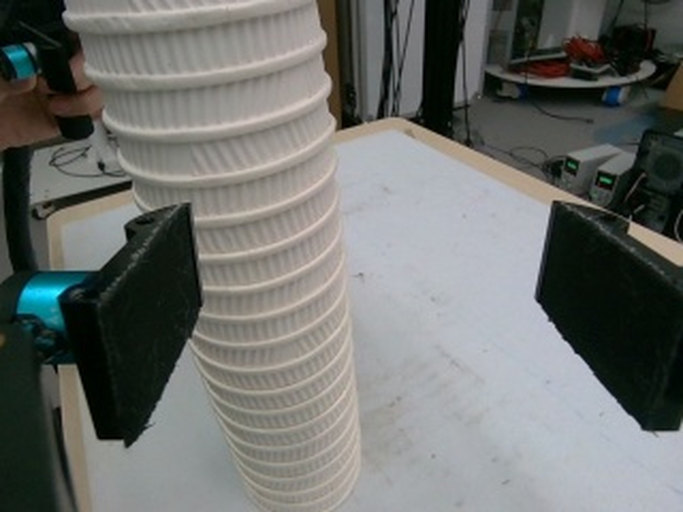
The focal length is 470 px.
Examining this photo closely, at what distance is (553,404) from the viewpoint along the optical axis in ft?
1.05

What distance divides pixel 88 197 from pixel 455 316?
2.08 m

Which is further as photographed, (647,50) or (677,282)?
(647,50)

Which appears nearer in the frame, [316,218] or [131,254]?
[131,254]

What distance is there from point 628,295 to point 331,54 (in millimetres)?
2228

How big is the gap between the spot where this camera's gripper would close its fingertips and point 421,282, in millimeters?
334

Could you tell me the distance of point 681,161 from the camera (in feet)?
4.72

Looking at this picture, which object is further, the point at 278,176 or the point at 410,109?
the point at 410,109

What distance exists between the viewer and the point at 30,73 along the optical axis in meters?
0.23

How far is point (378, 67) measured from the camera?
217.9 centimetres

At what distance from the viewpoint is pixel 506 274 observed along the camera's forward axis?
0.44 metres

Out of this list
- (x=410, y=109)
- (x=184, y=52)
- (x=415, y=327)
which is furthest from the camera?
(x=410, y=109)

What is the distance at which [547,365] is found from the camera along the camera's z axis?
0.35 m

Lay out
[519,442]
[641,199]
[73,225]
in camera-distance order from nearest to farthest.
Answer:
[519,442]
[73,225]
[641,199]

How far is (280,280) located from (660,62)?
3658 millimetres

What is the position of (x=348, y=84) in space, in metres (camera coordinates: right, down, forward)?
(0.036, -0.847, 2.284)

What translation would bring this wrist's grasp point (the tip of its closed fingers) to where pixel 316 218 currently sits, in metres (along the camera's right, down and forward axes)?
(-0.016, -0.020, 0.055)

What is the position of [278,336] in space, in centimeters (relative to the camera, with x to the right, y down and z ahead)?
(-2.5, 3.2, 18.3)

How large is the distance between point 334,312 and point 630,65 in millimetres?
3412

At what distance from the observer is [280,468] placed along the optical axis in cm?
23.5

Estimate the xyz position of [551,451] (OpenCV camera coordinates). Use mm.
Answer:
(132, 123, 293)

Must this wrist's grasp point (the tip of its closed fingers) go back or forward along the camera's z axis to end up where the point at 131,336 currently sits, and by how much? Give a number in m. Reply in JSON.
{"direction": "back", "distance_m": 0.038}

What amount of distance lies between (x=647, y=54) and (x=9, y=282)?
3.79 metres

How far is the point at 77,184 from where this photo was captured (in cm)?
211.2

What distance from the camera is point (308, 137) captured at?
0.15 m

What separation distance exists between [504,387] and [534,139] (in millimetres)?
2407

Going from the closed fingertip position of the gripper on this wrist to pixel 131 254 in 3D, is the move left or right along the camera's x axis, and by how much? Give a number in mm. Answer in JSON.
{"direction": "left", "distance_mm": 43}
